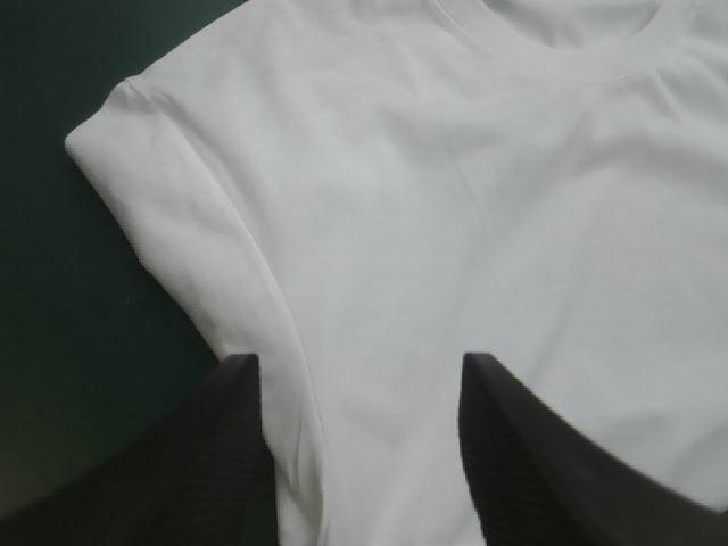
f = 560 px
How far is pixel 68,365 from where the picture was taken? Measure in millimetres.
roughly 241 mm
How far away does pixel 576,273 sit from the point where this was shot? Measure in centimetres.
roughly 28.5 cm
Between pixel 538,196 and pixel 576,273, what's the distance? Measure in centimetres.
roughly 4.3 cm
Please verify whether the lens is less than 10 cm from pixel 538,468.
yep
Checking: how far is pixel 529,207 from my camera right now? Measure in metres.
roughly 0.288 m
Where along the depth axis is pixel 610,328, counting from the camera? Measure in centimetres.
roughly 28.2 cm
